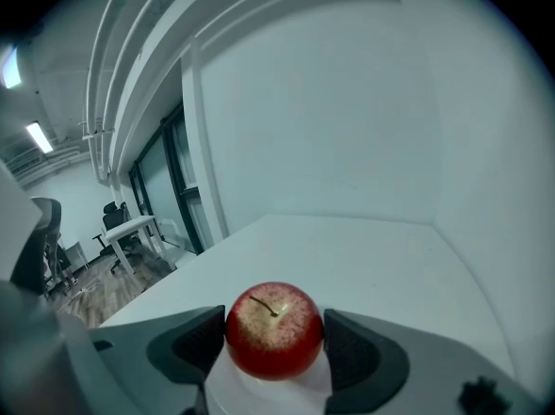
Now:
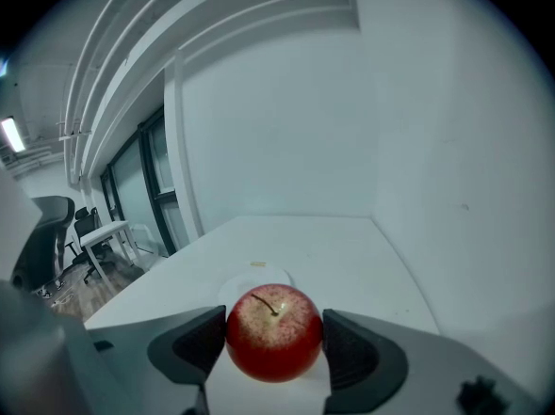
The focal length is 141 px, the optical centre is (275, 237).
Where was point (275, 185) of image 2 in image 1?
[313, 180]
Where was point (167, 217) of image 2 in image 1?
[193, 213]
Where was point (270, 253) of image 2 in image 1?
[314, 277]
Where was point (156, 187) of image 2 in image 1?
[182, 183]
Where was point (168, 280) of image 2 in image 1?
[175, 305]
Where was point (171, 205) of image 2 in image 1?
[197, 201]
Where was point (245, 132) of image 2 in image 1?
[275, 115]
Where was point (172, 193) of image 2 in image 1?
[196, 189]
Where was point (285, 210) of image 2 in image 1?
[324, 211]
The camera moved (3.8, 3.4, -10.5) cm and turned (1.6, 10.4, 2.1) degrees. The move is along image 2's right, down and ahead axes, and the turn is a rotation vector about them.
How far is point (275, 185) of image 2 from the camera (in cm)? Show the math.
Same point in image 1: (313, 180)
Lens distortion: small
Corrected for the turn = (313, 180) rotated by (-1.6, -10.4, -2.1) degrees = (284, 185)
Parallax in x = 284 - 275 = 9 px, too small to triangulate
Depth by eye ≈ 58.1 cm
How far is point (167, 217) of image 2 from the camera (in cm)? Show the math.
Same point in image 1: (193, 213)
Lens distortion: too large to triangulate
Depth by eye ≈ 142.9 cm
